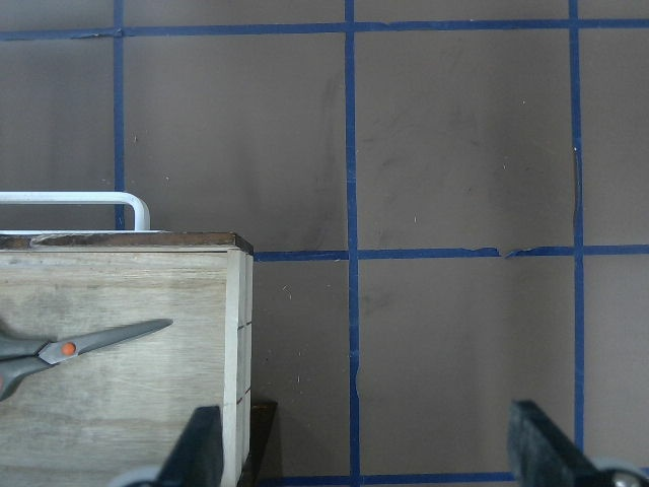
Give the lateral move that would center the gripper on the handle at (7,197). Give it in metres. Return JSON. Count left as positive. -> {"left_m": 0.251}
how far till the fingertips are even with the handle at (7,197)
Give it in metres. Return JSON. -> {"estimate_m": 0.195}
Based on the wrist camera, what up or down move of the end effector aligns it with the handle at (7,197), in metres? Return JSON. Count up as positive. -> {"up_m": 0.073}
